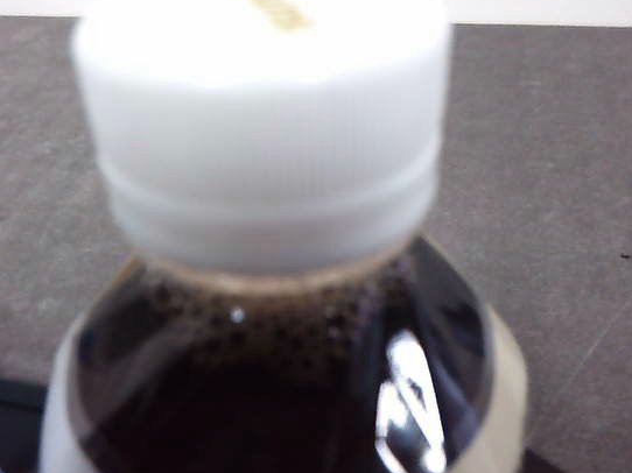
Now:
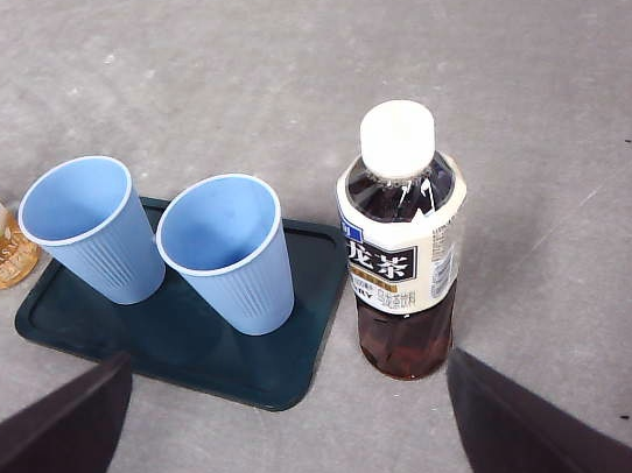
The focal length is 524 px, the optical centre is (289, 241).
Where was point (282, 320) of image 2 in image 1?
out of view
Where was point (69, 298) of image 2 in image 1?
out of view
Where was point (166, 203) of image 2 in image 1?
out of view
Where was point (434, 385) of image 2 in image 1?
out of view
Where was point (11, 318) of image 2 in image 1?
out of view
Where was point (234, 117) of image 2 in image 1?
[31, 201]
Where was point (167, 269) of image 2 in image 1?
out of view
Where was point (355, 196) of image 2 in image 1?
moved
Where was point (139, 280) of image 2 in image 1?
out of view
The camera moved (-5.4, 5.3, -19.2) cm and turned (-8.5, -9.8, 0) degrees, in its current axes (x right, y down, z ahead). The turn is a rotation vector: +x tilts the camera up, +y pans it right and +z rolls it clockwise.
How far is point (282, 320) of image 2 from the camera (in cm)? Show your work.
Same point in image 1: out of view, so can't triangulate
Estimated depth: about 40.1 cm
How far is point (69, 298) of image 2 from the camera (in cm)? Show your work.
Same point in image 1: out of view, so can't triangulate
Estimated depth: about 46.2 cm
